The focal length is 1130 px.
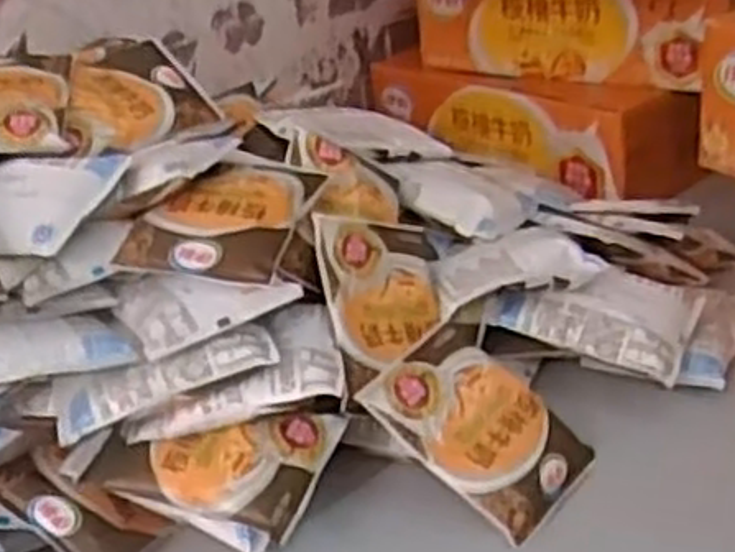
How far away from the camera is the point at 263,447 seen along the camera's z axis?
0.662 meters

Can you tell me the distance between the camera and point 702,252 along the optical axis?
891 mm

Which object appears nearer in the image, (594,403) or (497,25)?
(594,403)

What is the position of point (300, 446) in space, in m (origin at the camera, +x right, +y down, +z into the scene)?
(-0.040, 0.100, 0.674)

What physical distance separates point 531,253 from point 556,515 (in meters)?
0.184

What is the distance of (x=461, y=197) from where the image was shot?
823 mm

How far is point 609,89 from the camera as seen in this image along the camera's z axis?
1.056 metres

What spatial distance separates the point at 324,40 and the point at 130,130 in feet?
1.344

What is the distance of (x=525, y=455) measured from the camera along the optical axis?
2.248 ft

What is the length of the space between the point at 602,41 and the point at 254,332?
527 mm

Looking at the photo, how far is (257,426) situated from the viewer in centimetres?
66.9

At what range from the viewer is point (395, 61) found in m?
1.179

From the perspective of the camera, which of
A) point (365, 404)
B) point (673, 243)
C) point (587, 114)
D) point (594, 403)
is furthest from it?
point (587, 114)

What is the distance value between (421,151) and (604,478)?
293 mm

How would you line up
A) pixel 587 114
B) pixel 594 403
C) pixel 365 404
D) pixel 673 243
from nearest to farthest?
1. pixel 365 404
2. pixel 594 403
3. pixel 673 243
4. pixel 587 114

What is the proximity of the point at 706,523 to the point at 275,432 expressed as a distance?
0.831 feet

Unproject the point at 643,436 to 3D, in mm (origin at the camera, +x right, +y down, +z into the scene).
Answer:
(177, 102, 737)

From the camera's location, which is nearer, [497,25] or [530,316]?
[530,316]

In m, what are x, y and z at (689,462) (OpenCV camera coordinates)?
(0.198, 0.115, 0.711)

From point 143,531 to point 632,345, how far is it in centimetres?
33.6

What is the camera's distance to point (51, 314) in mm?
666

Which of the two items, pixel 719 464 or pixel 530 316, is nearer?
pixel 719 464

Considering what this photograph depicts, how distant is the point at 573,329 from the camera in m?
0.767
